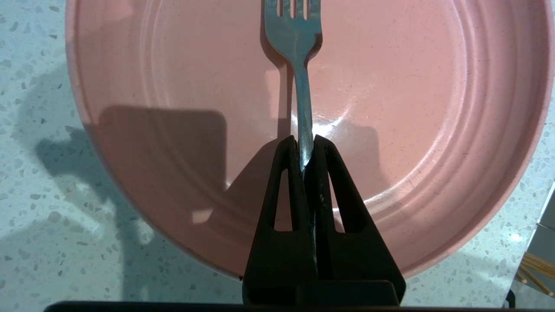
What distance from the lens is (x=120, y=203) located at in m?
0.121

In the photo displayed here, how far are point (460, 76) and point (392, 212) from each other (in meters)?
0.076

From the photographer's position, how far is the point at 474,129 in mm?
136

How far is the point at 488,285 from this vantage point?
0.149 metres

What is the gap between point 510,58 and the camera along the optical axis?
131mm

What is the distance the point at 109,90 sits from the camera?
11.3 centimetres

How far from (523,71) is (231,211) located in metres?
0.150

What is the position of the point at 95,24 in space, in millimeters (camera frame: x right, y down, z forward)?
(-74, -56, 114)

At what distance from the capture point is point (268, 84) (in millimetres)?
129

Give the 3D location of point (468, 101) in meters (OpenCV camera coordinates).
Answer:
(0.096, -0.030, 0.138)

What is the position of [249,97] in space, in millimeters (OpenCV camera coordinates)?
(-12, -29, 129)

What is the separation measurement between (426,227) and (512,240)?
0.209 feet

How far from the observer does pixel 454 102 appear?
0.453ft

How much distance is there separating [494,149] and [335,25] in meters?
0.096

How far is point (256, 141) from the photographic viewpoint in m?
0.130

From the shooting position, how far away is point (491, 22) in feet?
0.431

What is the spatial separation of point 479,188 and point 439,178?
1.7 cm

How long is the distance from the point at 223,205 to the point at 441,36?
5.22 inches
